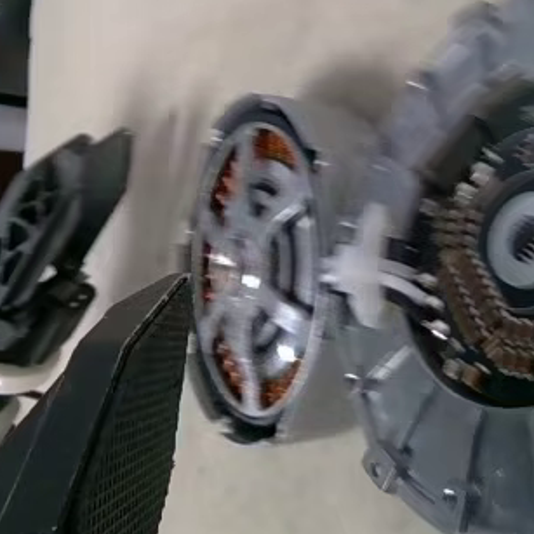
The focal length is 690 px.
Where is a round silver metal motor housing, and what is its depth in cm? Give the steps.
Position in the image: (284, 167)
Opposite edges: (248, 441), (291, 101)
Size in the image = √((291 - 248)² + (441 - 101)²) = 343 px
True size ≈ 7.5 cm
Distance from the camera = focal length · true size / size in the image = 690 · 7.5 / 343 = 15.1 cm
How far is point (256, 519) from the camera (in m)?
0.191
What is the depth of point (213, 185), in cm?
17.3
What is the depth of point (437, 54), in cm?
11.8
